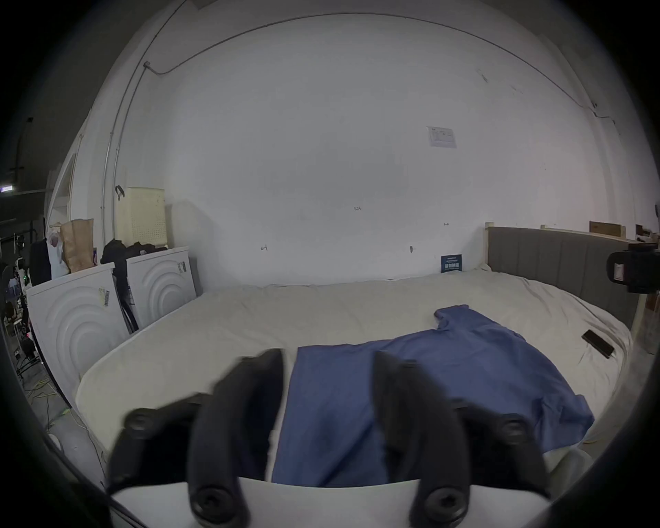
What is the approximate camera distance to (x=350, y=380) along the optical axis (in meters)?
0.395

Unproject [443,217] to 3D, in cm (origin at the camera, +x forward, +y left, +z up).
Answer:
(115.4, -76.1, 32.1)

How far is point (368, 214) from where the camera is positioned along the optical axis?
1191mm

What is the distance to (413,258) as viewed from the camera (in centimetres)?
121.8

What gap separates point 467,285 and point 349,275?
0.716 metres

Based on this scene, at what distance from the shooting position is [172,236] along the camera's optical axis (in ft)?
4.329

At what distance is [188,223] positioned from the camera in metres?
1.288

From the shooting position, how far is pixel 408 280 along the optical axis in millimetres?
1120

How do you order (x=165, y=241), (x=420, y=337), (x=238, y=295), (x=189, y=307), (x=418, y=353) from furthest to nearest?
(x=165, y=241), (x=238, y=295), (x=189, y=307), (x=420, y=337), (x=418, y=353)

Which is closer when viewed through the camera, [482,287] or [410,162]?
[482,287]

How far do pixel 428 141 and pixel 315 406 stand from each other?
1519 millimetres

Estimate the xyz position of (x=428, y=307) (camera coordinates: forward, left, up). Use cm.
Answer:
(70.8, -39.2, -17.1)

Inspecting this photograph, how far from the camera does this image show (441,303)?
0.719 m

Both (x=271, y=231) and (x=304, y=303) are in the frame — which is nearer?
(x=304, y=303)

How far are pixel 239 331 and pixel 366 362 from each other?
455mm

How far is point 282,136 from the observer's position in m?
1.126

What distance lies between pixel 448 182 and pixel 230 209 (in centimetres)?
153.0

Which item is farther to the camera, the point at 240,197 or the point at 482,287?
the point at 240,197

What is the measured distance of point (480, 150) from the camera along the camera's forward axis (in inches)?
40.31

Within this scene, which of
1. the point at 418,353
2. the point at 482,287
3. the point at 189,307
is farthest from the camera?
the point at 189,307

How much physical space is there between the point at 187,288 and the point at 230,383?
1.482m

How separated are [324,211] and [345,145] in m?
0.466

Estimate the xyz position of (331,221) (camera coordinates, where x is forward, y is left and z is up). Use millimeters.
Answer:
(1216, -5, 273)
